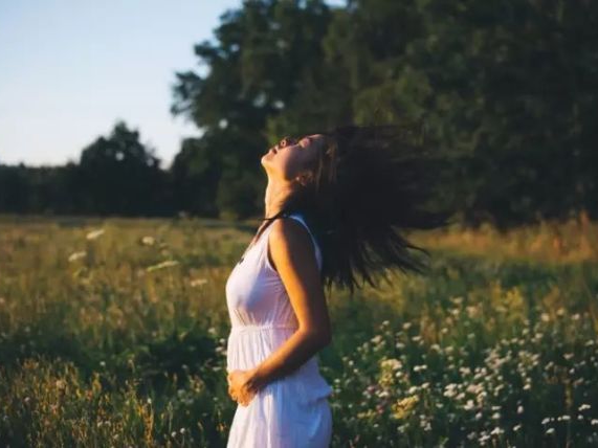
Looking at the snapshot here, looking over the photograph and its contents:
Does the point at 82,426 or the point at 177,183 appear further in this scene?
the point at 177,183

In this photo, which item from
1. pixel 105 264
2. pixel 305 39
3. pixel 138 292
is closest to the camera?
pixel 138 292

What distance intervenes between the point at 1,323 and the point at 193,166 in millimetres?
47361

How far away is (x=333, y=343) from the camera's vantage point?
308 inches

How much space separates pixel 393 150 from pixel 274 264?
922 millimetres

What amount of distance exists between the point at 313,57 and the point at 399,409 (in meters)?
47.4

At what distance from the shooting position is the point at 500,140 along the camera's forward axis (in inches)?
1032

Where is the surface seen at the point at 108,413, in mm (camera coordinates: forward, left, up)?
(5583, 1066, -1063)

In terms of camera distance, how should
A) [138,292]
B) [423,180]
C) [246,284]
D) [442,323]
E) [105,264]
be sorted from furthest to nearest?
[105,264], [138,292], [442,323], [423,180], [246,284]

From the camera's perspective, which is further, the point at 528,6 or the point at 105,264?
the point at 528,6

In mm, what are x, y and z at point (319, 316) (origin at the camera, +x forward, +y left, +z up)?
(3109, -65, -289)

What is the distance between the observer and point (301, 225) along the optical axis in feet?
10.4

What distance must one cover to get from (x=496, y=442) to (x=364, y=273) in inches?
91.1

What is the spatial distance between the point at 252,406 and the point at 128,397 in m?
2.81

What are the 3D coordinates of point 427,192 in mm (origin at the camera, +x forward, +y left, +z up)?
(3965, -513, 127)

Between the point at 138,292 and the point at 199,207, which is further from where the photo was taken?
the point at 199,207

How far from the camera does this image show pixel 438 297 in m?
10.1

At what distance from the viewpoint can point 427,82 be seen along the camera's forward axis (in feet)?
93.7

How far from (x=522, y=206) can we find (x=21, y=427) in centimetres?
2186

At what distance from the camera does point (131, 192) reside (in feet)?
256

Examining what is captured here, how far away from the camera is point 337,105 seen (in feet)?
154

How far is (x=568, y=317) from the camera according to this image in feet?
26.6

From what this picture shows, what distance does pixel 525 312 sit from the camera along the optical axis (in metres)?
8.48
